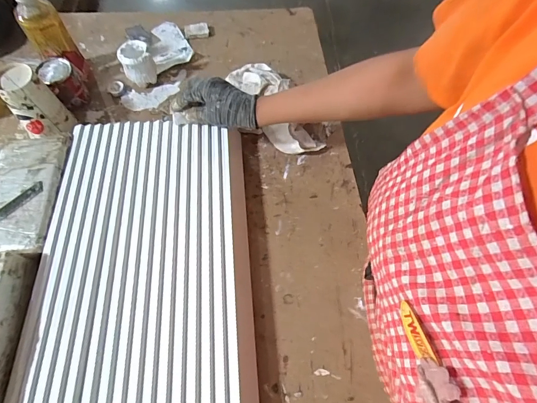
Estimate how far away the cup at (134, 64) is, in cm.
65.7
